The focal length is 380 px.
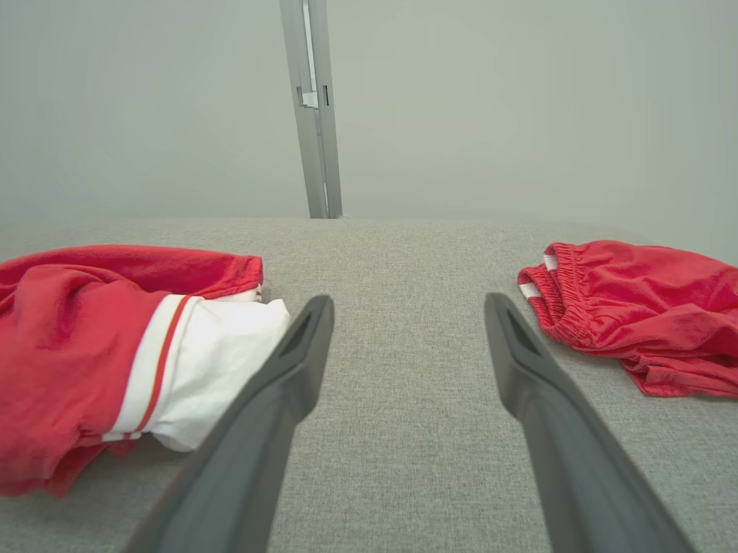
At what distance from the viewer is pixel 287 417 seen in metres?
0.078

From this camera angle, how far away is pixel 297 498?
0.195 m

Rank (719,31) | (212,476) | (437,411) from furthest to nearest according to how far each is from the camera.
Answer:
(719,31)
(437,411)
(212,476)

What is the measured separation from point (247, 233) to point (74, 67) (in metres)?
0.530

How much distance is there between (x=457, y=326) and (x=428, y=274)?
7.6 centimetres

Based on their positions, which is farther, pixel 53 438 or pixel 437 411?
pixel 437 411

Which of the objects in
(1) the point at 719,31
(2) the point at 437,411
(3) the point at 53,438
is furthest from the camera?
(1) the point at 719,31

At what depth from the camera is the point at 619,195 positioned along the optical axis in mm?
728

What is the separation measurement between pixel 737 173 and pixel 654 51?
13.09 inches

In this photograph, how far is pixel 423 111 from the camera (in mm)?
668

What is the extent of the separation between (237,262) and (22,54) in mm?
717

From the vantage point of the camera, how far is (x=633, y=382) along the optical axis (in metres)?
0.242

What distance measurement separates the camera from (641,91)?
24.58 inches

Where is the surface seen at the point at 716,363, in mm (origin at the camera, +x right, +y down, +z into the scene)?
(239, 60, 238)

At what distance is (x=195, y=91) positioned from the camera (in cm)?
67.0

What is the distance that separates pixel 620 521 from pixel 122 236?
1.745ft

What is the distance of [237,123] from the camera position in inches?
27.45

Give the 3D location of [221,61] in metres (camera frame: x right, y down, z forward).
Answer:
(-0.248, -0.361, 0.640)

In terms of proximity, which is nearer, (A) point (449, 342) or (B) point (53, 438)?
(B) point (53, 438)

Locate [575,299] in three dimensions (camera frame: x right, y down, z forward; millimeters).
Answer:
(155, 18, 274)

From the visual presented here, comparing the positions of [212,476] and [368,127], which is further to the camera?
[368,127]

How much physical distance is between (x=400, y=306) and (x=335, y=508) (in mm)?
160

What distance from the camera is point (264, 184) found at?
761 millimetres
